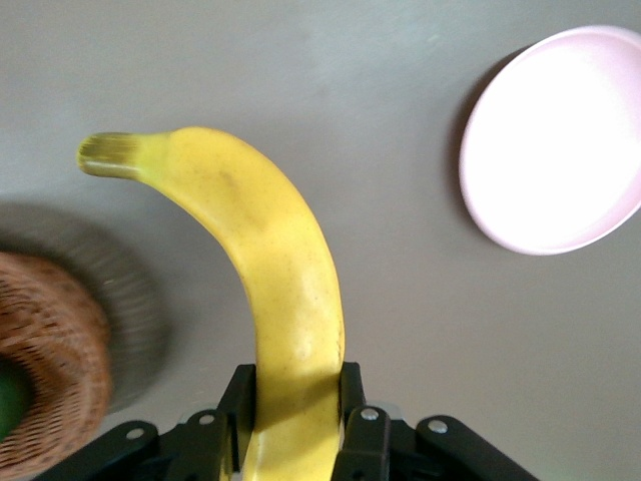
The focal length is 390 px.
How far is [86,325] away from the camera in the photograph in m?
0.32

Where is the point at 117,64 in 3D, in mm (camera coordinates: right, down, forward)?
(-168, -145, 315)

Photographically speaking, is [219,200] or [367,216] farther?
[367,216]

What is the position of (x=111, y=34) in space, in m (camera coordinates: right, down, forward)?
(-0.169, -0.166, 0.308)

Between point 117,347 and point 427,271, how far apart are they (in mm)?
328

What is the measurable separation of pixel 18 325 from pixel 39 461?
12.8 centimetres

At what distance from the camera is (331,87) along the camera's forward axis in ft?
1.09

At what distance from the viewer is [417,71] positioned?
0.34 meters

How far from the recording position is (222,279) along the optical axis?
383mm

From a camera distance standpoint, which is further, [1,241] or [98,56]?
[1,241]

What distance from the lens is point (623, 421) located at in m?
0.49

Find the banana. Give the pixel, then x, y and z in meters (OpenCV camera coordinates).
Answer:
(279, 251), at (-0.015, 0.003, 0.140)

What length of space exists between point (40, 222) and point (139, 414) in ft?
0.75

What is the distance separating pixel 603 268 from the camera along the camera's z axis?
41.3cm

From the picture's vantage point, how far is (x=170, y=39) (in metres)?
0.31

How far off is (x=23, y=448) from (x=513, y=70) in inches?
21.99

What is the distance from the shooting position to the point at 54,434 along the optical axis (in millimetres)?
359

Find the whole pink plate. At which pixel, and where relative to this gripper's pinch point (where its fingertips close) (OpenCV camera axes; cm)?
[555,140], offset (22.6, -15.3, 19.2)

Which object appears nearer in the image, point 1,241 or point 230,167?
point 230,167
